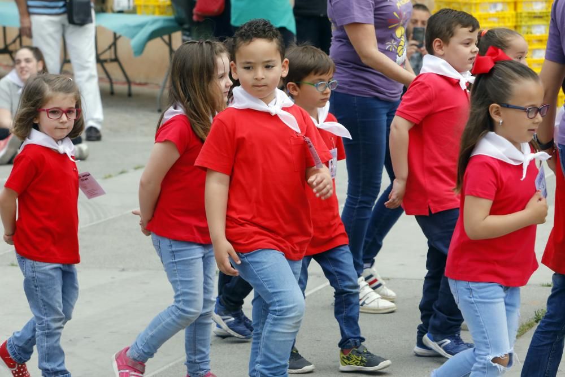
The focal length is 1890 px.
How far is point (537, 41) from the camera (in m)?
20.625
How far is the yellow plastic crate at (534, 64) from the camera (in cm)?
2054.7
